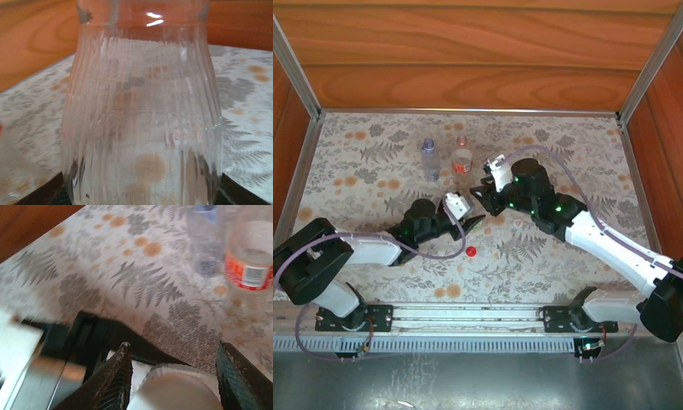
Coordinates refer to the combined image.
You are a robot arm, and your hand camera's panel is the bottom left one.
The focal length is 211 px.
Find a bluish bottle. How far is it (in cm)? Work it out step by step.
Pixel: (205, 224)
Edges: (186, 224), (225, 223)
Span in pixels = sqrt((225 - 186)**2 + (224 - 223)**2) = 39 px
Physical span ~ 5.6 cm
Depth = focal length * physical span / span in pixels = 211 * 5.6 / 39 = 30.3 cm
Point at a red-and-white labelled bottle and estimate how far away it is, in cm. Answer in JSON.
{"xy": [260, 240], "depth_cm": 18.5}
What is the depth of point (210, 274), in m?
0.382
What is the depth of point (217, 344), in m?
0.320
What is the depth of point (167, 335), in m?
0.343
